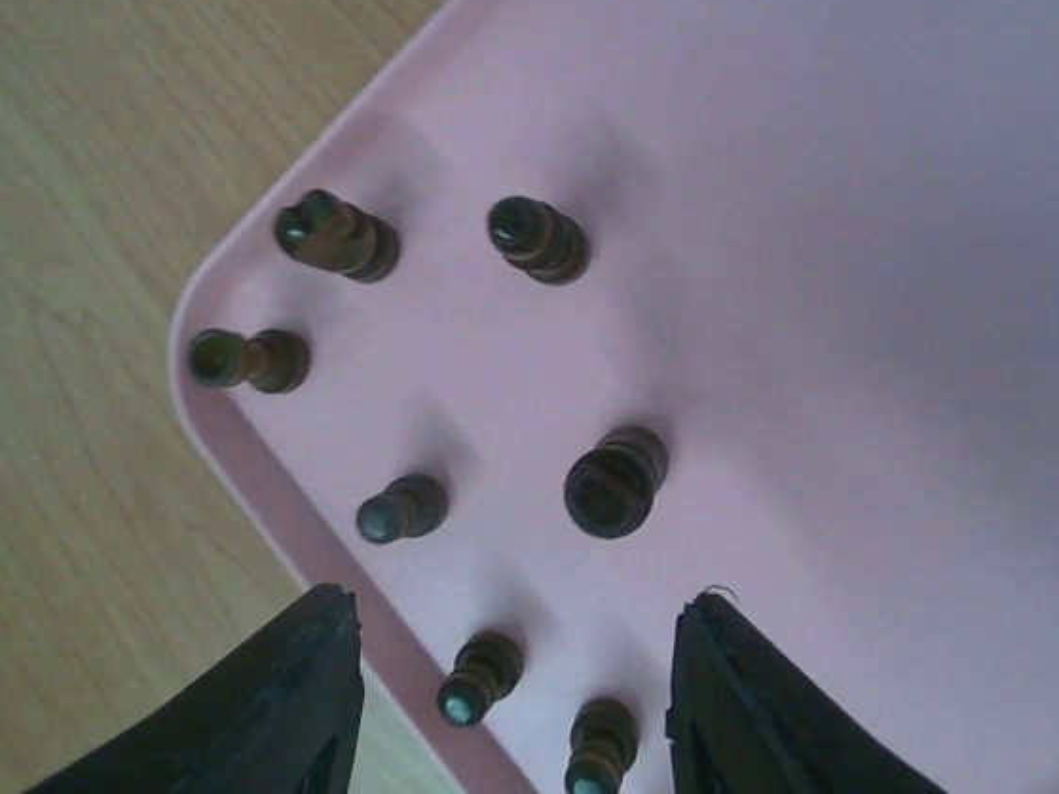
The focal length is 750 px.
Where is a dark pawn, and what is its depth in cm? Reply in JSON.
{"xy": [538, 240], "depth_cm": 14.3}
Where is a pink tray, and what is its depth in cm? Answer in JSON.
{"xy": [828, 135], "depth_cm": 16.4}
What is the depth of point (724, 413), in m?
0.17
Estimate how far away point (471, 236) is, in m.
0.18
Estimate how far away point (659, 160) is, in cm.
17.3
